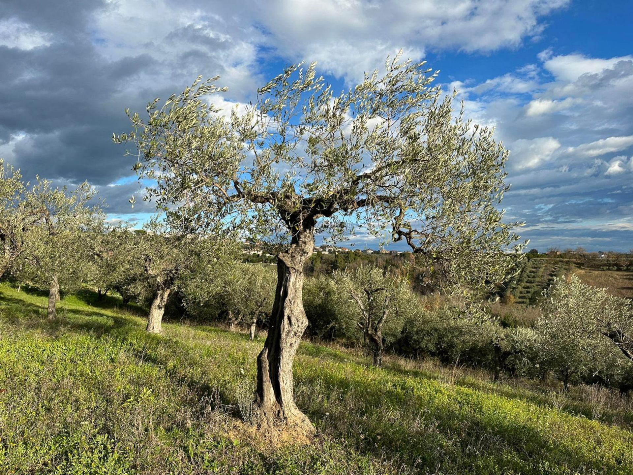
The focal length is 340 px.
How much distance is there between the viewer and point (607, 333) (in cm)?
1906

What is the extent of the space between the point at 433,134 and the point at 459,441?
26.7 feet

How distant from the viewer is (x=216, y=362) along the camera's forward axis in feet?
45.2

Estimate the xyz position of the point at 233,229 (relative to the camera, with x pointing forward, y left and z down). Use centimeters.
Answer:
(877, 214, -22)

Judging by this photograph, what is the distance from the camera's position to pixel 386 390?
514 inches

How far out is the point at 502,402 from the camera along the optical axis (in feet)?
45.3

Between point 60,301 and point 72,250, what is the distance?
26.3 meters

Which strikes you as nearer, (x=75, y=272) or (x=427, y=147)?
(x=427, y=147)

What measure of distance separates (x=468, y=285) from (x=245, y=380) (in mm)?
7559

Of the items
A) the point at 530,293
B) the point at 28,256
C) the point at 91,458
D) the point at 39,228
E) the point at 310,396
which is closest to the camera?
the point at 91,458

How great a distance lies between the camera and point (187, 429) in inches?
316

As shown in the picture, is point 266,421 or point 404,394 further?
point 404,394

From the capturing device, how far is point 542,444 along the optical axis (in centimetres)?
984

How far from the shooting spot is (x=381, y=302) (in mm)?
34219

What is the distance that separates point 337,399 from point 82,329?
15144mm

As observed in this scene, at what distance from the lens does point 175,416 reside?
8.51 meters

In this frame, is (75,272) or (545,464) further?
(75,272)

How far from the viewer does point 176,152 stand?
24.5 feet

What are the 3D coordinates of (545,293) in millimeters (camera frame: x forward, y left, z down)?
(26984, -18295, 4492)

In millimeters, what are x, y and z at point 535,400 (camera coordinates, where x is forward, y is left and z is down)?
(16984, -11035, 8216)

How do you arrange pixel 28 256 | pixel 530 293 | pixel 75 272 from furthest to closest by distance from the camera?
pixel 530 293 > pixel 75 272 > pixel 28 256

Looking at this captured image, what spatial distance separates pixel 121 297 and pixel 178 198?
200 ft

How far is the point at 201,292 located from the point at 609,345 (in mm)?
35515
